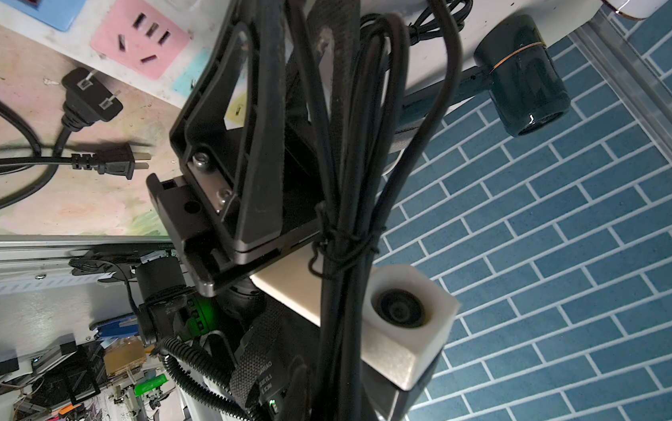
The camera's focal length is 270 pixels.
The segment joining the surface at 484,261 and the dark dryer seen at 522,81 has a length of 12.8 inches.
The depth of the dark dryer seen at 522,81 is 12.8 inches.
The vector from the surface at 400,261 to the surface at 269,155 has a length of 21.4 inches.
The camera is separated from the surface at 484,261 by 21.2 inches.
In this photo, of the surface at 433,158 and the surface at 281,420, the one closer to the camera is the surface at 281,420.
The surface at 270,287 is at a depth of 4.5 inches.
